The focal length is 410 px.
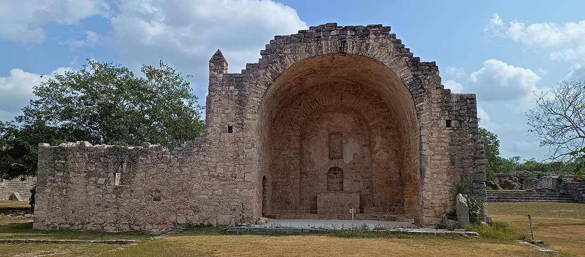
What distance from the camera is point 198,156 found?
12.9 meters

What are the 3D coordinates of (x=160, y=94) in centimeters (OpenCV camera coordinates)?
(-651, -166, 2039)

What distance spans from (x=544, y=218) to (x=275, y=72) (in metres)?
12.3

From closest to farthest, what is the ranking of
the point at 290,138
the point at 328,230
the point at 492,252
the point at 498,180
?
the point at 492,252, the point at 328,230, the point at 290,138, the point at 498,180

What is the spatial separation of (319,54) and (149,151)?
6.18m

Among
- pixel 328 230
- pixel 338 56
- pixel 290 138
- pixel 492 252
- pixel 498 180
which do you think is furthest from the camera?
pixel 498 180

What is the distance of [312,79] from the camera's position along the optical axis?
15820mm

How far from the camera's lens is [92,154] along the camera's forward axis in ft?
42.5

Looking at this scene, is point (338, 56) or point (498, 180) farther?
point (498, 180)

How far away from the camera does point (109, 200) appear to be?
41.9 feet

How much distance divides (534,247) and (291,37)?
28.9 ft

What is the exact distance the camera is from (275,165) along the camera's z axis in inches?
671

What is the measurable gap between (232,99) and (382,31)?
5.21 metres

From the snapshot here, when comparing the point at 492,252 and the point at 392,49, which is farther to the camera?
the point at 392,49

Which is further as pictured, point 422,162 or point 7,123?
point 7,123

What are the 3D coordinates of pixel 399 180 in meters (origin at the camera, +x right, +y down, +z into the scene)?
(4.20, 2.04, 16.25)

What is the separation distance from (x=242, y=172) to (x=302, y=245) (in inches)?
159

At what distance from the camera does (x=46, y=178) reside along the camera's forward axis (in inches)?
509

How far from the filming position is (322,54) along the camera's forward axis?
43.3 feet

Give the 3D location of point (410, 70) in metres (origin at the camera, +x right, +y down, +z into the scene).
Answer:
(3.66, -1.80, 12.87)

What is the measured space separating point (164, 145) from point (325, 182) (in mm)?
8389

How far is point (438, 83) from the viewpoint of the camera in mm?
12852

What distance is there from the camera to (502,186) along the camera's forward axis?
3388 cm
